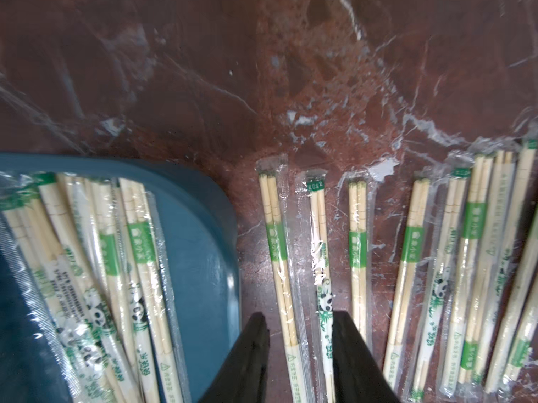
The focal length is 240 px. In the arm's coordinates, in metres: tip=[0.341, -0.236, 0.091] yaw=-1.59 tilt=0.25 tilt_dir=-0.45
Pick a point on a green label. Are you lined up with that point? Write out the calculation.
Green label: pixel (475, 214)
Where the gripper would land: (288, 237)
Gap right in the image ≈ 0.135 m
Gap up in the image ≈ 0.013 m
Image right, in the arm's axes = (cos(yaw), sin(yaw)) = (cos(-1.59), sin(-1.59)) = (-0.019, -1.000)
Image up, in the arm's axes = (-sin(yaw), cos(yaw)) = (1.000, -0.019)
Move = gap right × image right + gap up × image up = 0.135 × (-0.019, -1.000) + 0.013 × (1.000, -0.019) = (0.010, -0.135) m
Target = tip + move = (0.341, -0.236) + (0.010, -0.135) = (0.351, -0.371) m
Distance to move = √(0.010² + (-0.135)²) = 0.135 m
Lined up (within 0.02 m)? 0.135 ≥ 0.02, so no
